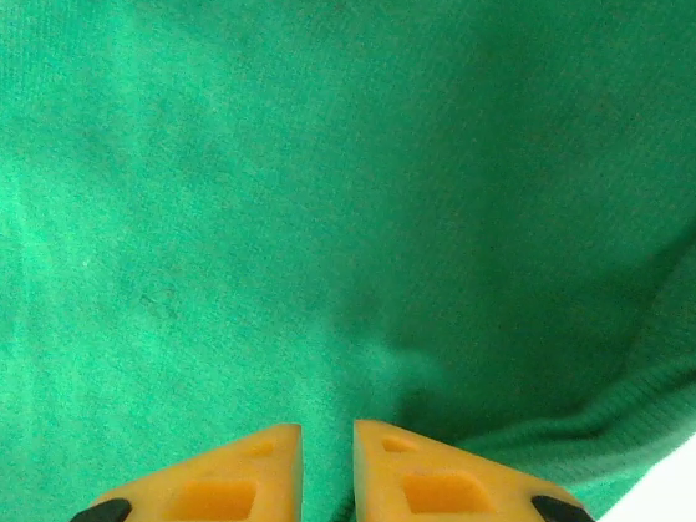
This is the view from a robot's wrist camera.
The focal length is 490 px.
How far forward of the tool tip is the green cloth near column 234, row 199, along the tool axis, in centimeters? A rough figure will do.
5 cm or so.
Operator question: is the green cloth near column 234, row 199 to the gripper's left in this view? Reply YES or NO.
YES
